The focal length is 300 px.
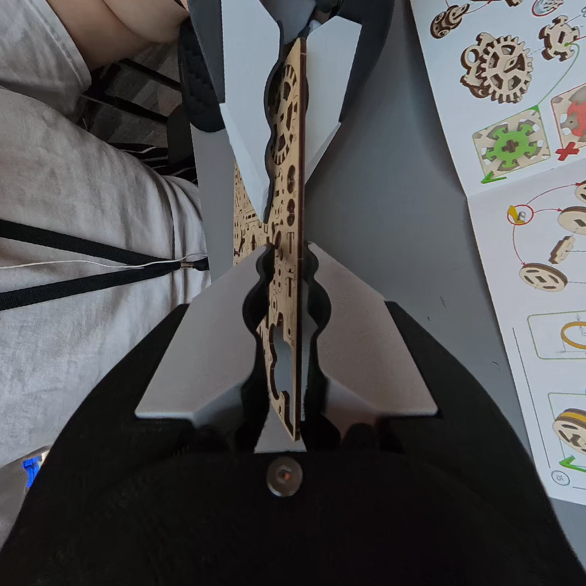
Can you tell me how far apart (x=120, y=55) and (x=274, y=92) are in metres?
0.300

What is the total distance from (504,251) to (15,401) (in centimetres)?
37.1

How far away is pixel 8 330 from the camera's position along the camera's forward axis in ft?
0.825

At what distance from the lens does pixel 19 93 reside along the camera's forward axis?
282mm

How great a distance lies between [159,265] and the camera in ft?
1.073

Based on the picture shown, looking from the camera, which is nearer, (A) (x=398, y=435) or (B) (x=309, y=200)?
(A) (x=398, y=435)

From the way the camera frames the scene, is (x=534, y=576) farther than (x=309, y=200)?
No

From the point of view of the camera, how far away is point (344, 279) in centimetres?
10.6

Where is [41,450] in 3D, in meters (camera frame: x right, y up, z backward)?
(-0.235, -0.145, -0.287)

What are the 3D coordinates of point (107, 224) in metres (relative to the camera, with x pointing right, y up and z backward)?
(-0.195, 0.074, -0.305)

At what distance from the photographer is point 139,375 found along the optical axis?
7.4 cm

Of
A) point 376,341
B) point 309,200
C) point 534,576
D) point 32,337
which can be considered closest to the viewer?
point 534,576

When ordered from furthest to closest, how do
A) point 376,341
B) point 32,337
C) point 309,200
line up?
point 32,337
point 309,200
point 376,341

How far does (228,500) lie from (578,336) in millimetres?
164

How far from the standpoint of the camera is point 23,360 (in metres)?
0.257

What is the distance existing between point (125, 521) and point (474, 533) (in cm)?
5.3

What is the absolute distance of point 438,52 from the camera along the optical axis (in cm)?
14.2

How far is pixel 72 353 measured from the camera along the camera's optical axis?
0.280 meters

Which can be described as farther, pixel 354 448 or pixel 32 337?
pixel 32 337

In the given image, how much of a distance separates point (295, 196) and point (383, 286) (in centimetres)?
9.5

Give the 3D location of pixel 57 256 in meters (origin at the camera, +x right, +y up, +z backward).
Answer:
(-0.225, 0.037, -0.278)

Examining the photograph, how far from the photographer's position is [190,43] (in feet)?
0.866

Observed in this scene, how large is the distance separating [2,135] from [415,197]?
14.11 inches
